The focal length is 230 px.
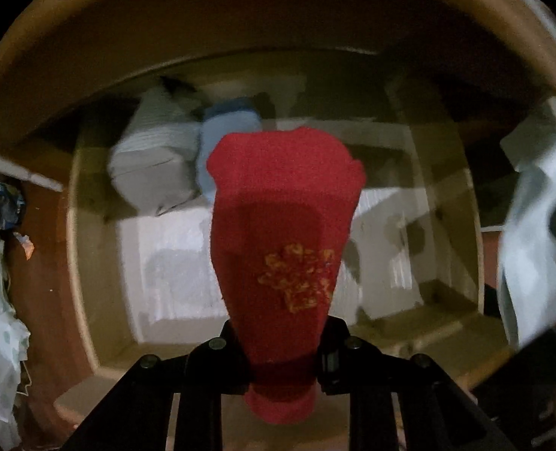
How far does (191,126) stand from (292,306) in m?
0.182

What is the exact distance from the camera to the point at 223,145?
0.244ft

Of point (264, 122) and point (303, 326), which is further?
point (264, 122)

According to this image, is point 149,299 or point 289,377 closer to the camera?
point 289,377

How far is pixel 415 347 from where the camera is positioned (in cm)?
15.5

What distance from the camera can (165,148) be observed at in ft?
0.581

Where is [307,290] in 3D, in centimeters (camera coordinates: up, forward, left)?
(-2.1, 7.3, -1.0)

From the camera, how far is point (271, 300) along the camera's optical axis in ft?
0.242

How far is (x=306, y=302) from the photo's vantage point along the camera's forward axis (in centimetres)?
7.4

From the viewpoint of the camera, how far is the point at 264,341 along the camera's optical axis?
0.077 metres

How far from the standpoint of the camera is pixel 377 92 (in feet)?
0.787

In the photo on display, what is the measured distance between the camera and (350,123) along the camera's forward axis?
236 mm

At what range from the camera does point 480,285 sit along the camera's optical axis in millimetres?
171

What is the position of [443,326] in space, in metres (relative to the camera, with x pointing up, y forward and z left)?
(-0.098, 0.173, -0.165)

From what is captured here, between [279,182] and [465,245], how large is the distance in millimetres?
240

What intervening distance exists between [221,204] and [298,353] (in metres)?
0.061

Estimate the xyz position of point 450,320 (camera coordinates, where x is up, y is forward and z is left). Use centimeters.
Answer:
(-9.7, 17.8, -17.9)

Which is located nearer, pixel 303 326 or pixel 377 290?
pixel 303 326

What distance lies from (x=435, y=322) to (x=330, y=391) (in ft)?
0.625

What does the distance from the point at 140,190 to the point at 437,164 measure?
1.045 feet

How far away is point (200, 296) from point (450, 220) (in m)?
0.281
